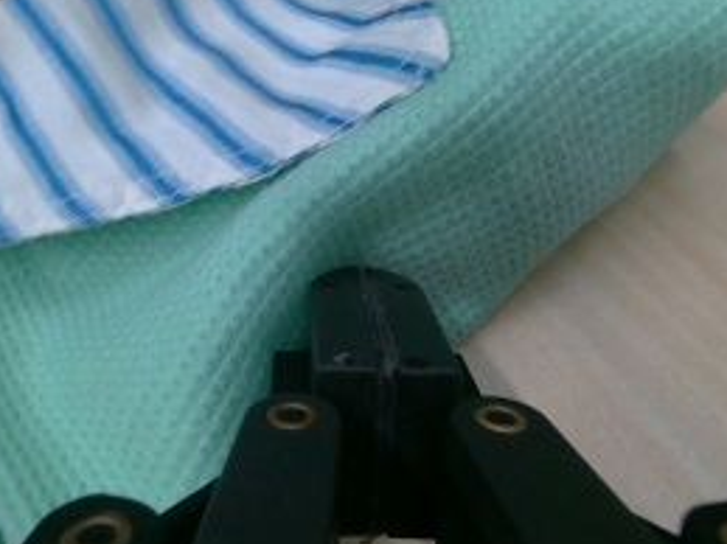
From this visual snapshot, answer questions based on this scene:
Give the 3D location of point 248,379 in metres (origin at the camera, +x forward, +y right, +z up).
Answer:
(0.082, -0.016, -0.015)

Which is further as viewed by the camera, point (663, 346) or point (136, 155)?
point (663, 346)

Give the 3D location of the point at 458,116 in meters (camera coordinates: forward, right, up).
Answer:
(0.098, 0.015, 0.025)

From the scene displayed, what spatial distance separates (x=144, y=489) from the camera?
0.256ft

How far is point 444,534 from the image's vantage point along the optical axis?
2.93 inches

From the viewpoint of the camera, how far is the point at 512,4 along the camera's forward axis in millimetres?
89

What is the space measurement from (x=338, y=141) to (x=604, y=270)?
68 millimetres

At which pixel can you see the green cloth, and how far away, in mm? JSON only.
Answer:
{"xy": [169, 357], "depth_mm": 81}

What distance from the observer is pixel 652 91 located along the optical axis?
0.092 meters

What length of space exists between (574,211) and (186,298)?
65 mm

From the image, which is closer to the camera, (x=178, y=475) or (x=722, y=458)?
(x=178, y=475)

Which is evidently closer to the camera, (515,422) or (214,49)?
(515,422)

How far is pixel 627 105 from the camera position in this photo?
9.2cm

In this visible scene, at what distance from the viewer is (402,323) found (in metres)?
0.082

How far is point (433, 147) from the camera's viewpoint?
0.339 ft

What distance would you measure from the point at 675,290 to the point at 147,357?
0.101 meters

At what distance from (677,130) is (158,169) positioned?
0.083m

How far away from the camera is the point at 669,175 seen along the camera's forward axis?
138 millimetres
